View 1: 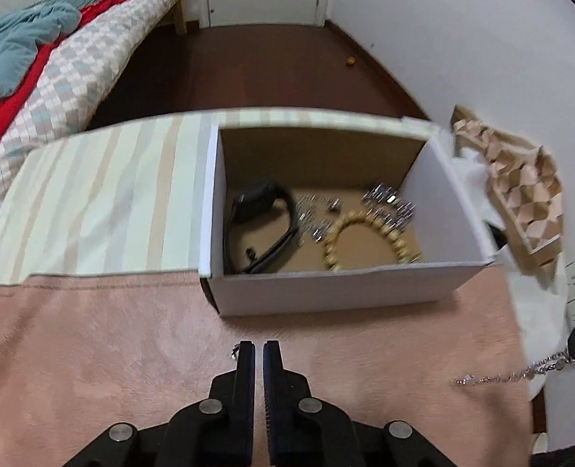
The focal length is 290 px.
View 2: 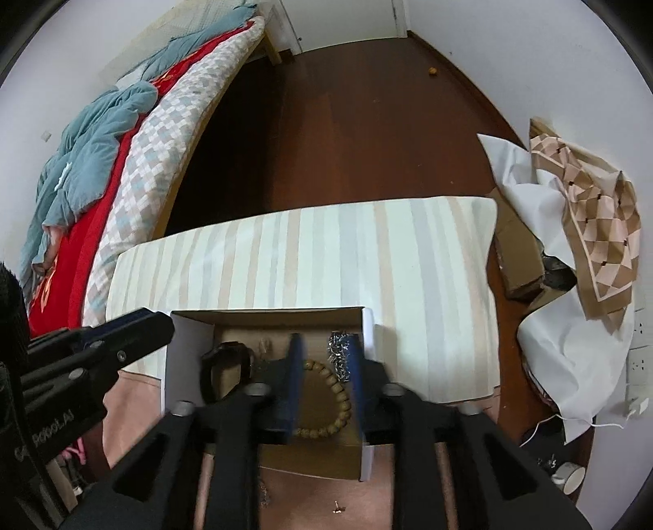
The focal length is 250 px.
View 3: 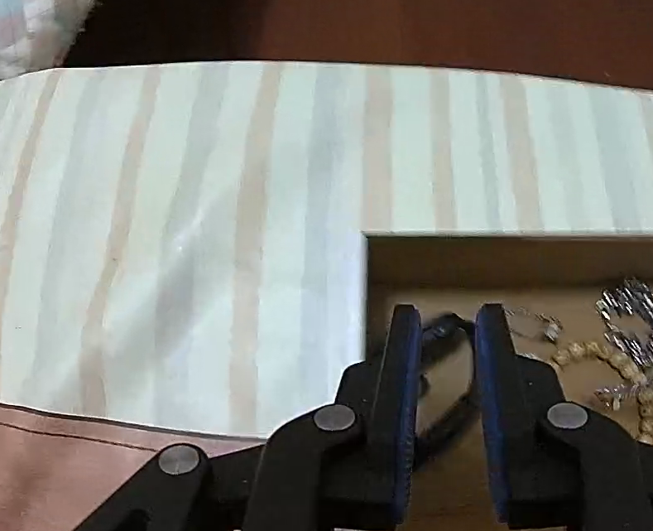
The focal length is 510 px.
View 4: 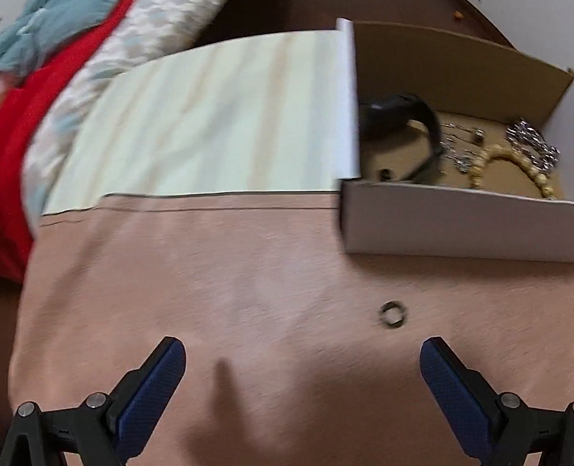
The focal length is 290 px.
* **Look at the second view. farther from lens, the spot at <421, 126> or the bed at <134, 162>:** the spot at <421, 126>
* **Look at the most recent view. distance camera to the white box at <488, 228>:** 10.0 centimetres
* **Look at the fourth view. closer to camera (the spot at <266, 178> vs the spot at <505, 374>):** the spot at <505, 374>
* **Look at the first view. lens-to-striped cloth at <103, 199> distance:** 23.7 centimetres
